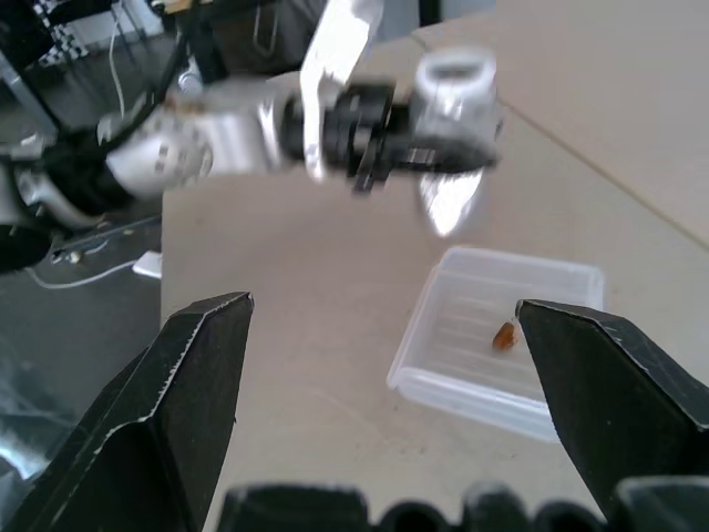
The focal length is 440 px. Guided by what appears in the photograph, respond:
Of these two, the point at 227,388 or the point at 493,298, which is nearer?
the point at 227,388

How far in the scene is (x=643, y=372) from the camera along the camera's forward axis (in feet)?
0.215

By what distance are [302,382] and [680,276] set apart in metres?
0.261

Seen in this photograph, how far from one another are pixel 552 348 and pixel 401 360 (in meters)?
0.176

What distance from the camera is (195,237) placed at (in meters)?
0.409

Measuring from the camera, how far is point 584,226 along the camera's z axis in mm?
337

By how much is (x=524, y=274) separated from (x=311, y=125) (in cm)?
16.0

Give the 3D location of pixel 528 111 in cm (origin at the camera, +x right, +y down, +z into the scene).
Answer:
(18.7, -16.3, 45.9)

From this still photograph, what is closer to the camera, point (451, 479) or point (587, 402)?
point (587, 402)

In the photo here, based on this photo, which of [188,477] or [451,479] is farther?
[451,479]

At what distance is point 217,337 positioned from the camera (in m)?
0.081

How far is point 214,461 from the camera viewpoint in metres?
0.076

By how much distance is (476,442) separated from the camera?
0.797 feet

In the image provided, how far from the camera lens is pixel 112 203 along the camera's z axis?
30.7cm

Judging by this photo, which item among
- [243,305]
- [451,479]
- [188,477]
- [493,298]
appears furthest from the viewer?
[493,298]

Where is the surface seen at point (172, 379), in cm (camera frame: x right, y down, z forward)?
(-2.6, 1.7, 6.3)

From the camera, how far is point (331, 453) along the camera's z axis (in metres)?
0.253

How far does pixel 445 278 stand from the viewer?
301mm

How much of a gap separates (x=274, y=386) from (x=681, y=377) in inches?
10.02

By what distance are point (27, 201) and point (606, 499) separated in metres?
0.346

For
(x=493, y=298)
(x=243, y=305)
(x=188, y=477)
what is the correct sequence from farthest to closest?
1. (x=493, y=298)
2. (x=243, y=305)
3. (x=188, y=477)

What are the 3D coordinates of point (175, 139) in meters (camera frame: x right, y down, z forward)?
(-0.114, -0.082, 0.282)

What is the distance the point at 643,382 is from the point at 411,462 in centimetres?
20.0
